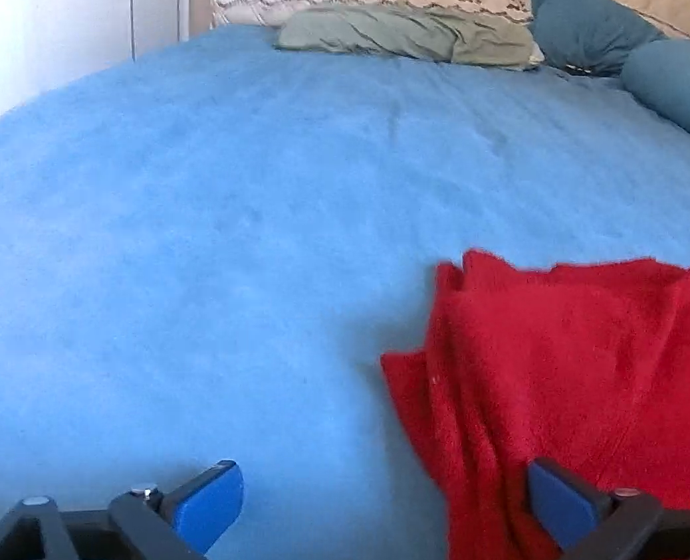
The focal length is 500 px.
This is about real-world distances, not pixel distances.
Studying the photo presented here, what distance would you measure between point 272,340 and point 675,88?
1.028 metres

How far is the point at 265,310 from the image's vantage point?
0.743ft

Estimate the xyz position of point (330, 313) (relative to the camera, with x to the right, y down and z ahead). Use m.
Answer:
(-0.007, 0.015, 0.227)

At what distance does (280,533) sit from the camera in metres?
0.134

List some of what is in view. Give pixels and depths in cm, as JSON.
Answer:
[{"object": "green pillow", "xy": [407, 29], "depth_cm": 110.0}, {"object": "teal pillow", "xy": [587, 24], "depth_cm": 123.5}, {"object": "red cloth", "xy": [619, 373], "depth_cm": 16.9}, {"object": "blue bed sheet", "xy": [187, 212], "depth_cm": 31.2}]

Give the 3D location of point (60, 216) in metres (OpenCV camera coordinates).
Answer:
(-0.200, -0.051, 0.308)

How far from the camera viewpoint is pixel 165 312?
0.223 meters

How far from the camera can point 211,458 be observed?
155 mm

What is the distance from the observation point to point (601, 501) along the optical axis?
89 millimetres

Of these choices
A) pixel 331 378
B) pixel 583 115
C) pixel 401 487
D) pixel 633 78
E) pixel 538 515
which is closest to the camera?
pixel 538 515

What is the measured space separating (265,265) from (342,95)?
0.452 metres

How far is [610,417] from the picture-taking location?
152mm

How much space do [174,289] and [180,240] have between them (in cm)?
5.2

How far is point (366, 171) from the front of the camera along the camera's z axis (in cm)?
39.0

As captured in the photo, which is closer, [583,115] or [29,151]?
[29,151]

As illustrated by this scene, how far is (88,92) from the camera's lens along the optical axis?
25.53 inches

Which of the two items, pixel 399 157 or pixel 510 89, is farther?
pixel 510 89

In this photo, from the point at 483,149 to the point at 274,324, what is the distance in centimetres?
34.6
